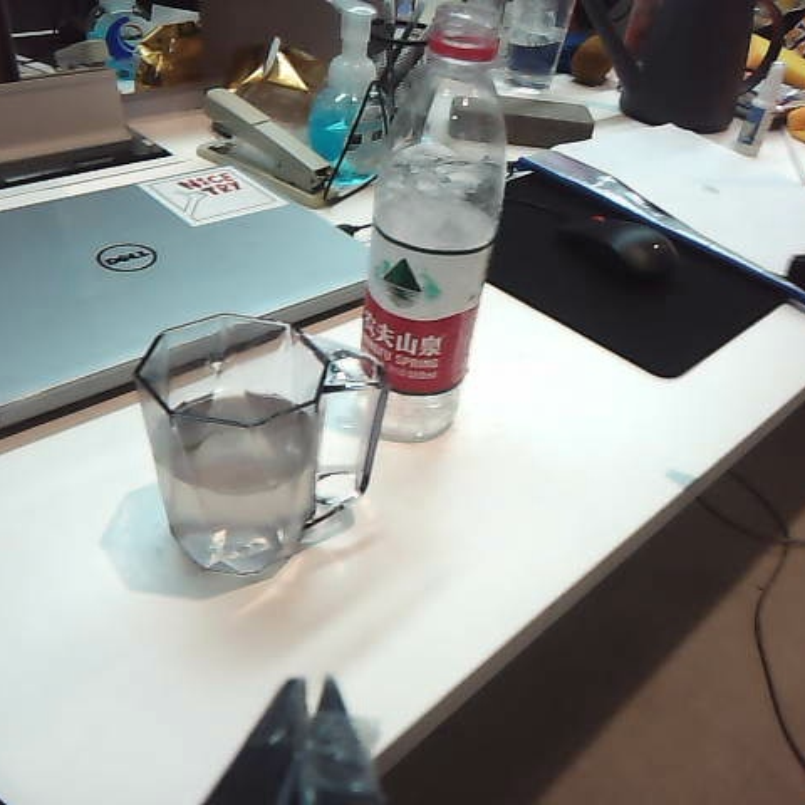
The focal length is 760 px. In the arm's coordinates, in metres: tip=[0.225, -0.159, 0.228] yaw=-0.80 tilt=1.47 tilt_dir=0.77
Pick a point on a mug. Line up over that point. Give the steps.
Mug: at (247, 441)
Where the gripper would land: below the image
Gap right in the image: about -0.041 m
Gap up in the image: about 0.182 m
Image right, in the arm's axes = (cos(yaw), sin(yaw)) = (cos(-0.80), sin(-0.80)) = (0.697, -0.717)
Image up, in the arm's axes = (-sin(yaw), cos(yaw)) = (0.717, 0.697)
Move = gap right * image right + gap up * image up = -0.041 * (0.697, -0.717) + 0.182 * (0.717, 0.697) = (0.102, 0.156) m
New position = tip + move = (0.225, -0.159) + (0.102, 0.156) = (0.327, -0.003) m
Length of the move = sqrt(0.102^2 + 0.156^2) = 0.186 m
Already lined up (within 0.02 m)? 0.186 >= 0.02, so no
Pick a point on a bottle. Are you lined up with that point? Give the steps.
Bottle: at (433, 238)
Where the gripper would land: below the image
Gap right in the image: about 0.033 m
Gap up in the image: about 0.294 m
Image right, in the arm's axes = (cos(yaw), sin(yaw)) = (cos(-0.80), sin(-0.80)) = (0.697, -0.717)
Image up, in the arm's axes = (-sin(yaw), cos(yaw)) = (0.717, 0.697)
Move = gap right * image right + gap up * image up = 0.033 * (0.697, -0.717) + 0.294 * (0.717, 0.697) = (0.234, 0.181) m
New position = tip + move = (0.225, -0.159) + (0.234, 0.181) = (0.459, 0.022) m
Length of the move = sqrt(0.234^2 + 0.181^2) = 0.296 m
Lined up (within 0.02 m)? 0.296 >= 0.02, so no
